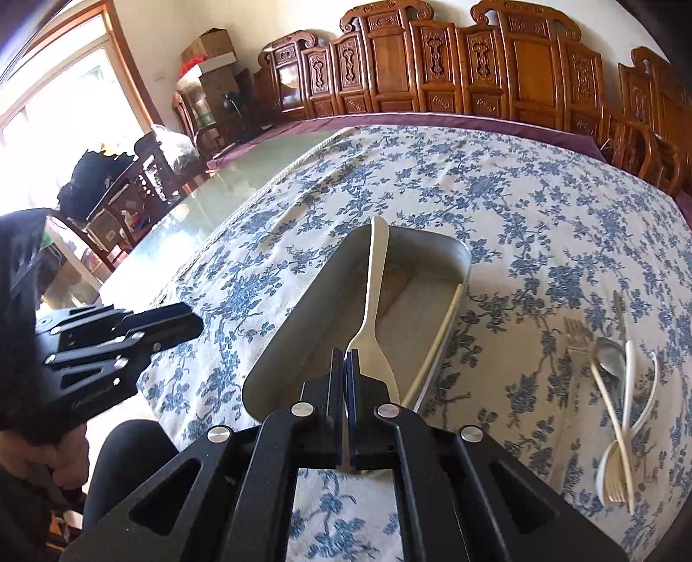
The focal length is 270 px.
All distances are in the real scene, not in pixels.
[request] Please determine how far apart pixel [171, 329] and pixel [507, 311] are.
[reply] My estimate is 27.8 cm.
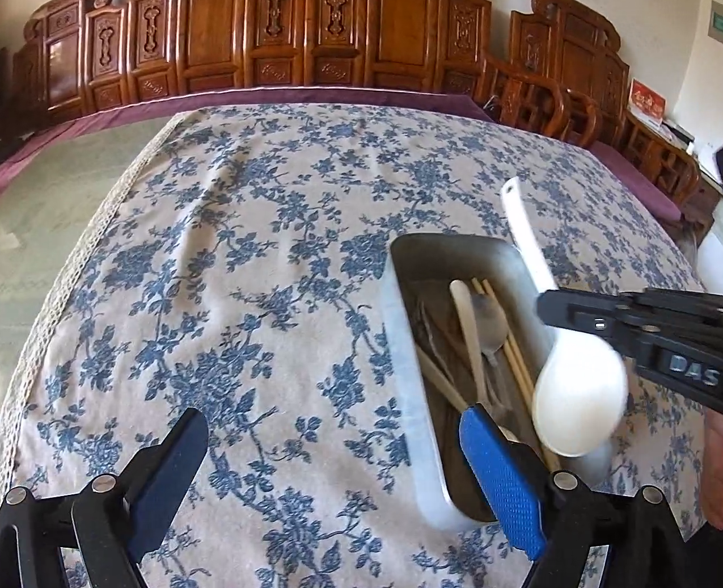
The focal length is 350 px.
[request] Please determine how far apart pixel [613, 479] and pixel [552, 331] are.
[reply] My estimate is 13.9 cm.
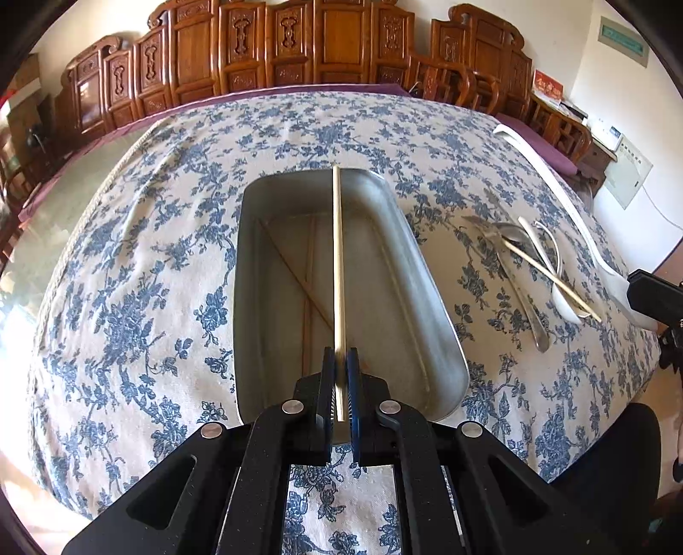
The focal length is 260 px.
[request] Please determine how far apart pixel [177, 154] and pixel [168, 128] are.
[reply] My estimate is 19.4 cm.
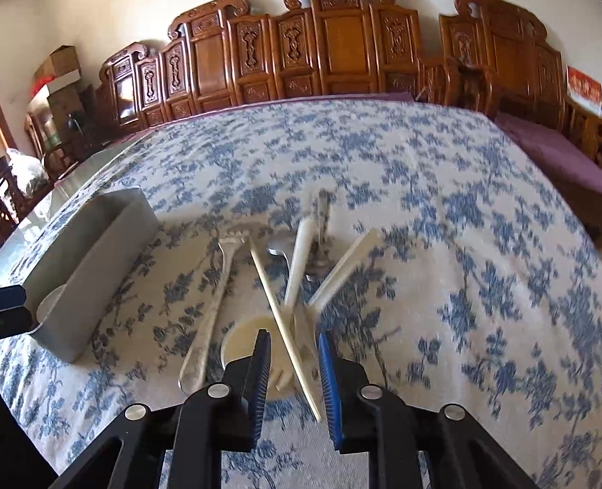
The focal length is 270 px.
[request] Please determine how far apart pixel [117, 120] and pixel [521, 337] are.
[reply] My estimate is 220.9 cm.
